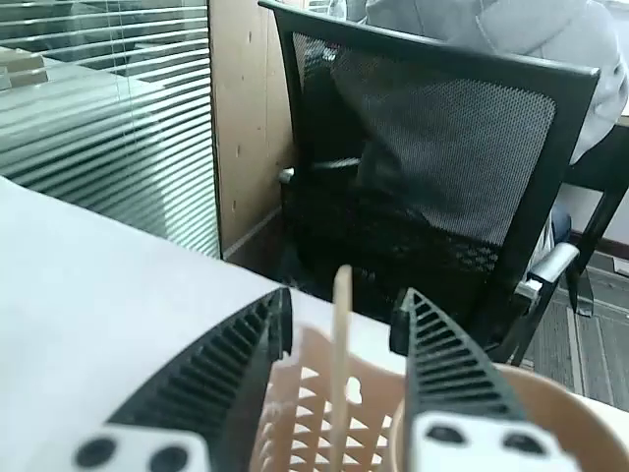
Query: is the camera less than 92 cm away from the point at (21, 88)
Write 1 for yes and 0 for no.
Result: 1
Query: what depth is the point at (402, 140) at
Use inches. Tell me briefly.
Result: Seen from the camera, the point at (402, 140) lies at a depth of 26.1 in.
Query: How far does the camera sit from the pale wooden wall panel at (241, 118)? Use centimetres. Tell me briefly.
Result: The pale wooden wall panel at (241, 118) has a depth from the camera of 104.2 cm.
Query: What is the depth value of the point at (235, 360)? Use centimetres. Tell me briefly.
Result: In camera coordinates, the point at (235, 360) has a depth of 9.8 cm.
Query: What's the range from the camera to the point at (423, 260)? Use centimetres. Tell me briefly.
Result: The range from the camera to the point at (423, 260) is 71.9 cm.
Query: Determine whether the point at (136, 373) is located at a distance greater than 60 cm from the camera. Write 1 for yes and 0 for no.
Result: 0
